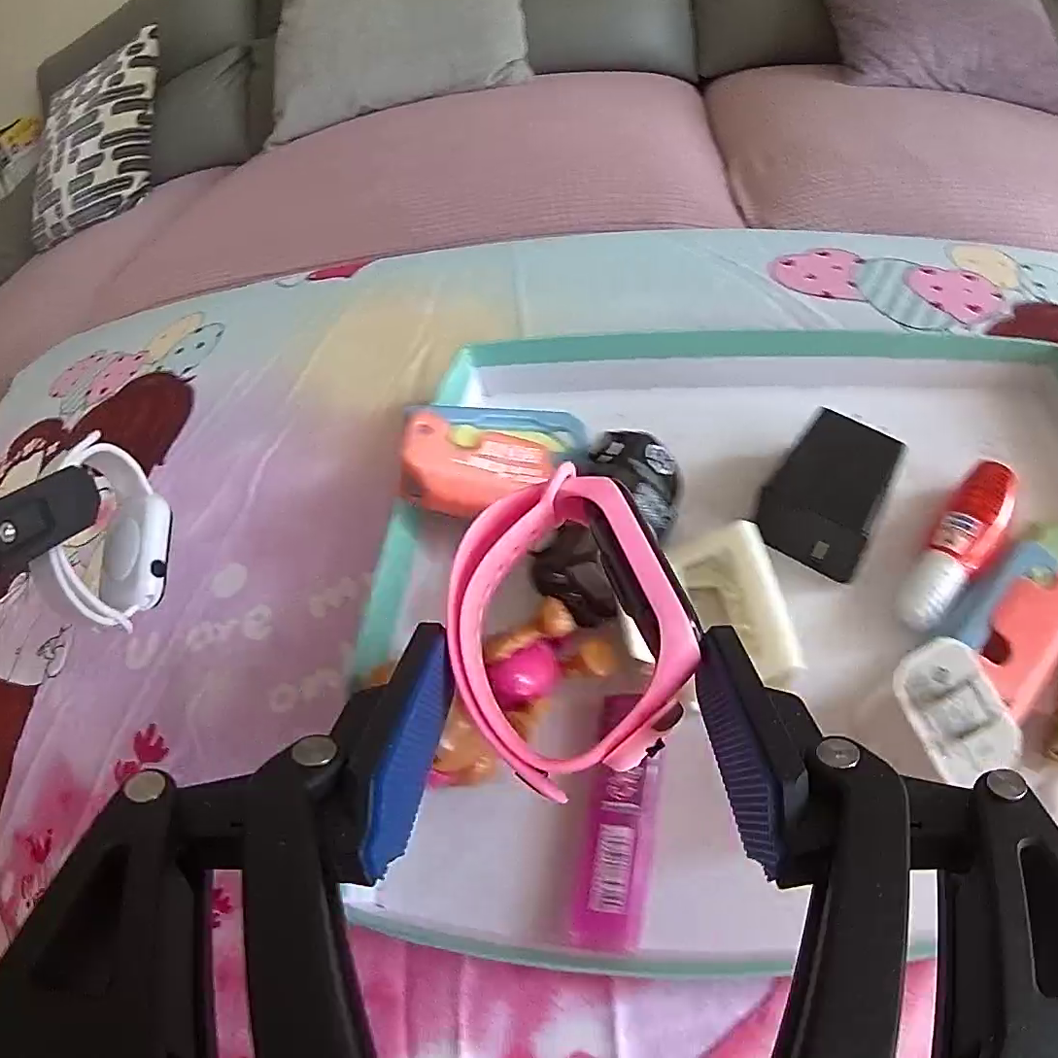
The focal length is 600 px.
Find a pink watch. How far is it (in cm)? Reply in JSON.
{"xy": [517, 521], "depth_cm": 12.7}
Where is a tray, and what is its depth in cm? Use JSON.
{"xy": [485, 880], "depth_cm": 15.1}
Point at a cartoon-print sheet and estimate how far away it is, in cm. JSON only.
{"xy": [257, 402], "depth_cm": 30.9}
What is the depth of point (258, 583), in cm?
23.7
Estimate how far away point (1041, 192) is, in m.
0.361
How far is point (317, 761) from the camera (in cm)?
7.3
